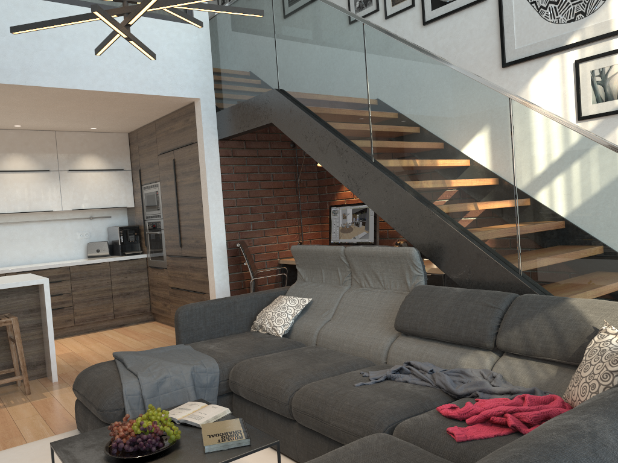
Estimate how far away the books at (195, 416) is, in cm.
244.7
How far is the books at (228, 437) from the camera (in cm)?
217.9
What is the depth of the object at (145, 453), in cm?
214.7
